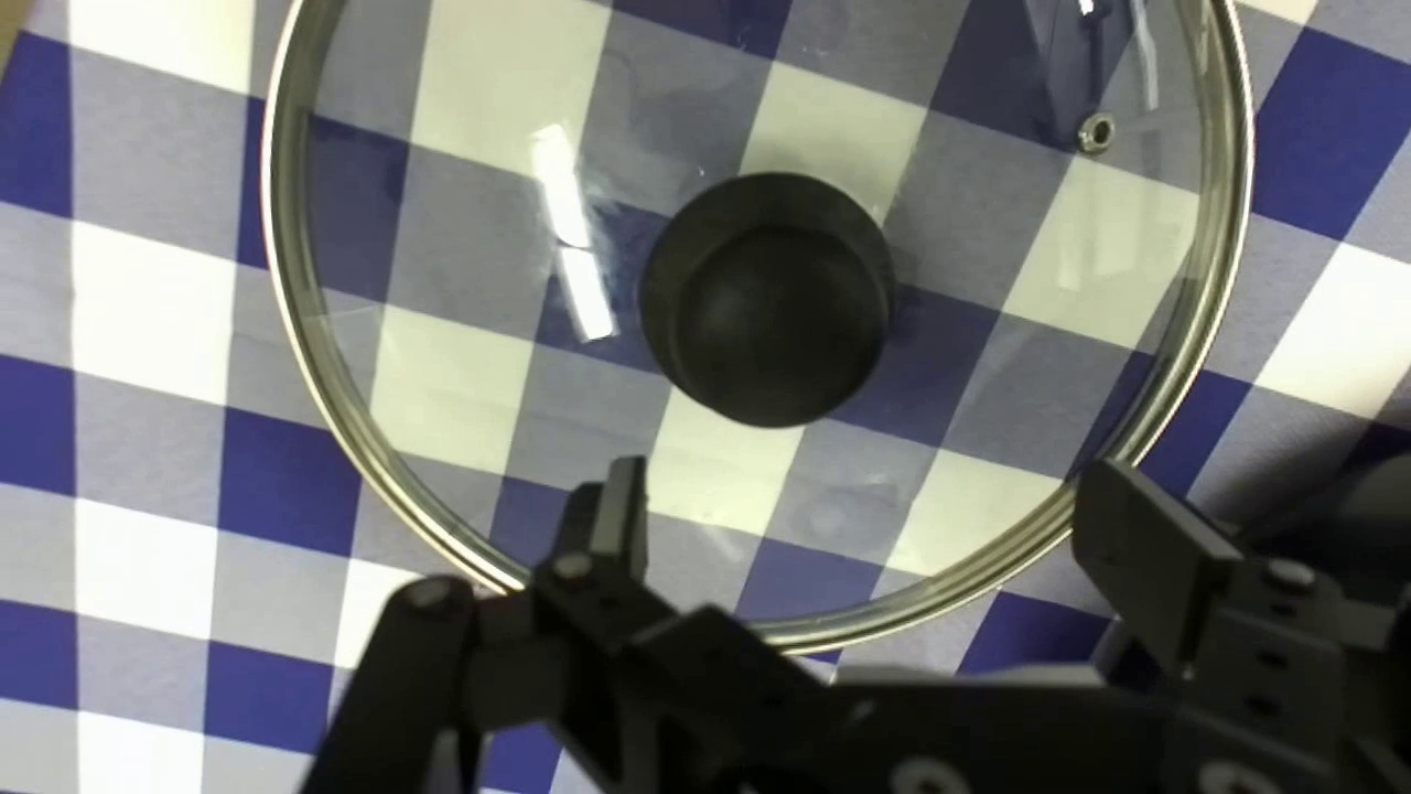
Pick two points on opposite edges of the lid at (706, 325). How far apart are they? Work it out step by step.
Physical size: about 23.7 cm
Endpoints: (288, 325), (1215, 325)
Size in pixels = 1215 - 288 = 927 px
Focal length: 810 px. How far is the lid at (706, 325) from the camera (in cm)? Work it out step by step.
Distance = focal length * physical size / size in pixels = 810 * 23.7 / 927 = 20.7 cm
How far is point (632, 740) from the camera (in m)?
0.099
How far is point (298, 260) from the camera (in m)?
0.205
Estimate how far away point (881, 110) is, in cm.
19.9
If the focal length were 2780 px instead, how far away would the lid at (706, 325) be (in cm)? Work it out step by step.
Distance = focal length * physical size / size in pixels = 2780 * 23.7 / 927 = 71.1 cm
